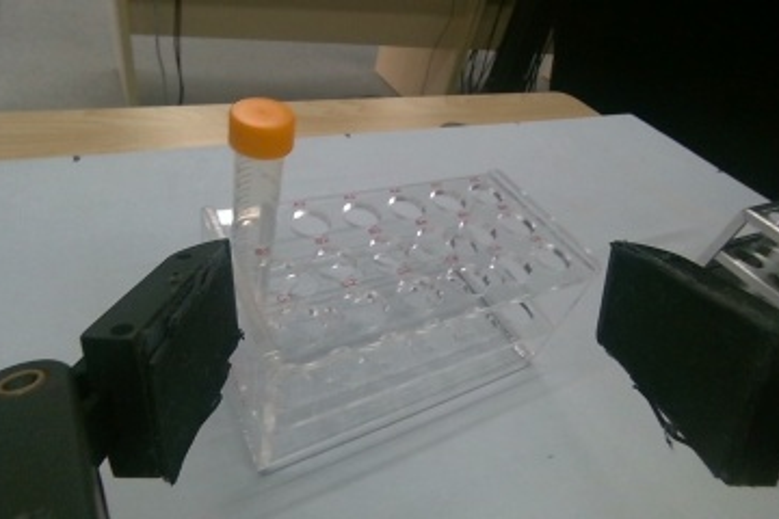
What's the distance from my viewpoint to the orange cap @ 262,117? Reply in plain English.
From the lens, the orange cap @ 262,117 is about 5.7 in away.
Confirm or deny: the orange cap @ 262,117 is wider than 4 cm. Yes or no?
no
